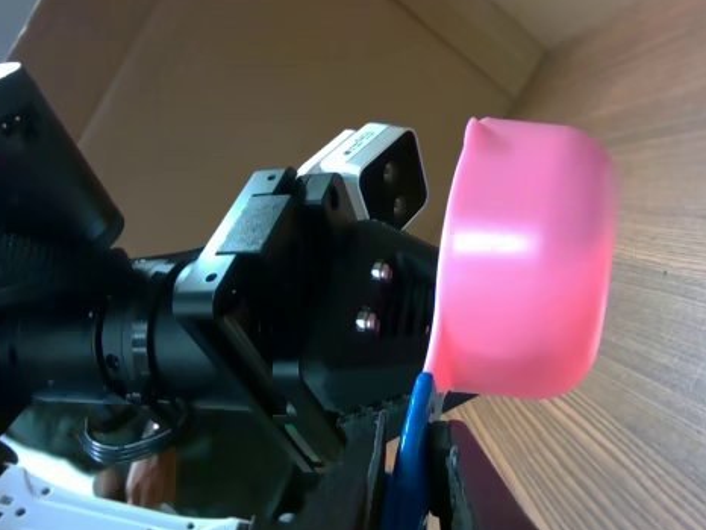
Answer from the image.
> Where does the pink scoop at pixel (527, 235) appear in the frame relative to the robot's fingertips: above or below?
above
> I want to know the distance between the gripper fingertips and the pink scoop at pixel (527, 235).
49 mm
